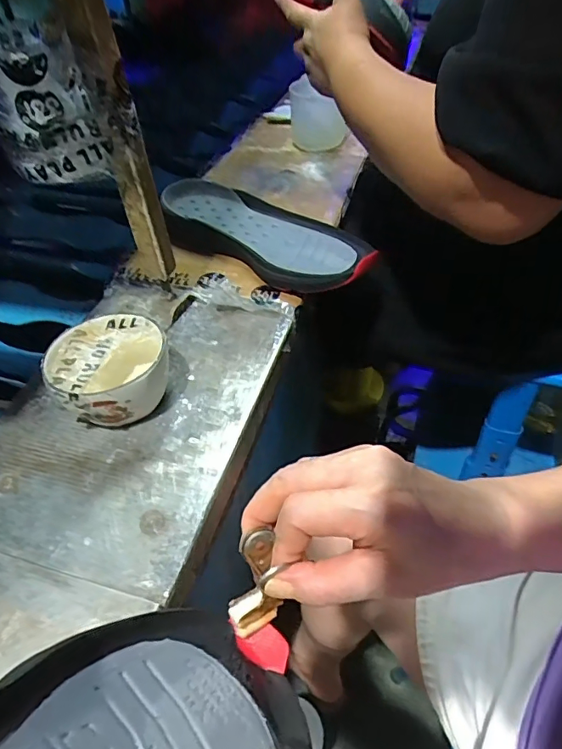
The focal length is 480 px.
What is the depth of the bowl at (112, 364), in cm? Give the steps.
Edges: (41, 370), (168, 370)
Actual span ~ 12.0 cm
Apparent span = 168 - 41 = 127 px
Depth = focal length * actual span / apparent span = 480 * 12.0 / 127 = 45.4 cm
